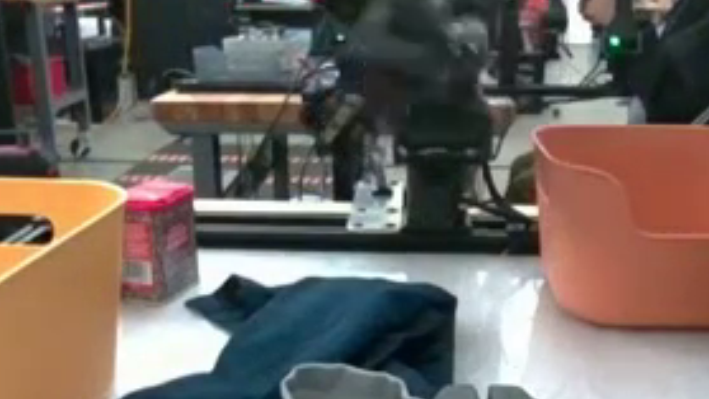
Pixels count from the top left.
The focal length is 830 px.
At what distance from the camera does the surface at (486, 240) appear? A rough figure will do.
76 cm
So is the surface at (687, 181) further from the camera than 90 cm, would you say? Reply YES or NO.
NO
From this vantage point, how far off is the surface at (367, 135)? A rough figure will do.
61 cm
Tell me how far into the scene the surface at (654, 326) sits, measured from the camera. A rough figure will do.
58 cm
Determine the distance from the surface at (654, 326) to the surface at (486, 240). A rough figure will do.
21 cm
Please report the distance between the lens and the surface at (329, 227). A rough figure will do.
80 cm
